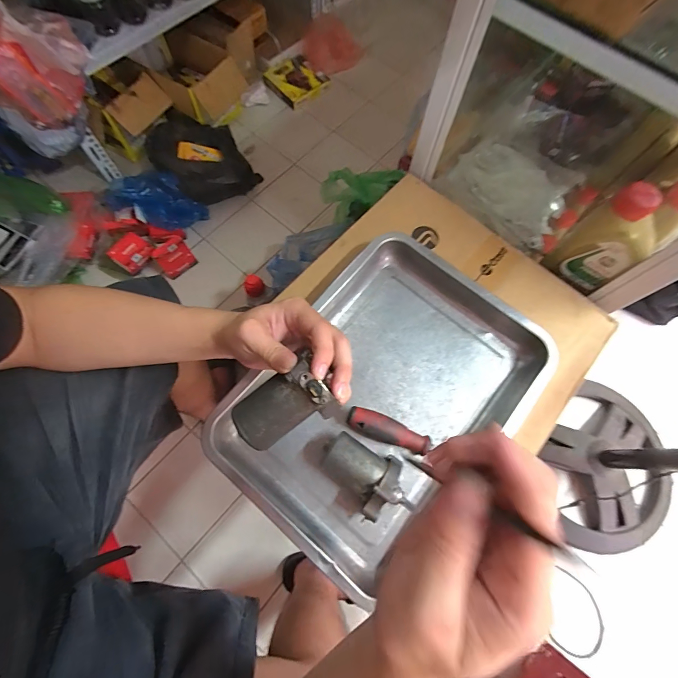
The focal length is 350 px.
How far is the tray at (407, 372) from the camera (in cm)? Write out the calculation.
Opposite edges: (476, 283), (280, 529)
Real span ≈ 40.8 cm
Span in the image = √((476 - 280)² + (529 - 283)²) = 315 px
Depth = focal length · real span / span in the image = 350 · 40.8 / 315 = 45.3 cm
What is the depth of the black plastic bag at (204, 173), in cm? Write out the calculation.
Opposite edges: (171, 110), (244, 195)
Real span ≈ 34.3 cm
Span in the image = √((244 - 171)² + (195 - 110)²) = 112 px
Depth = focal length · real span / span in the image = 350 · 34.3 / 112 = 107.2 cm
